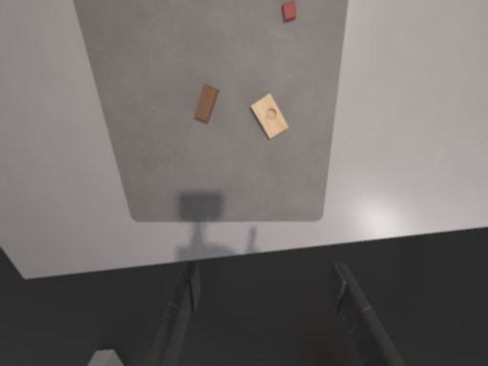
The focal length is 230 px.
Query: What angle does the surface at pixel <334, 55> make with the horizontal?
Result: 0°.
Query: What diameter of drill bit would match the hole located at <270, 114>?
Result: 0.018 m.
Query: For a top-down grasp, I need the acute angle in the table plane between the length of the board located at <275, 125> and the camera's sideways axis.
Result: 58°.
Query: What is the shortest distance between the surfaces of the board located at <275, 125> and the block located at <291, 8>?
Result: 0.098 m.
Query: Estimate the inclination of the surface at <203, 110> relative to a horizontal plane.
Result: 0°.
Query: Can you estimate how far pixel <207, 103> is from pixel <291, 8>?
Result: 0.177 m.
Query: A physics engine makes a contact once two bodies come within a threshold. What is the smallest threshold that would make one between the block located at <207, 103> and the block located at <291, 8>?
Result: 0.135 m.
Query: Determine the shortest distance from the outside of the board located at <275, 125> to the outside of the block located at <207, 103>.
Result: 0.057 m.
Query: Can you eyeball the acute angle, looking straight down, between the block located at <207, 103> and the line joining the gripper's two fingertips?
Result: 68°.
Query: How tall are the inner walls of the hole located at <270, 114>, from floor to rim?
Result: 0.008 m.
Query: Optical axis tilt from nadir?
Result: 23°.
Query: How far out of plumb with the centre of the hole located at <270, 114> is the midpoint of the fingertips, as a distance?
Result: 0.059 m.
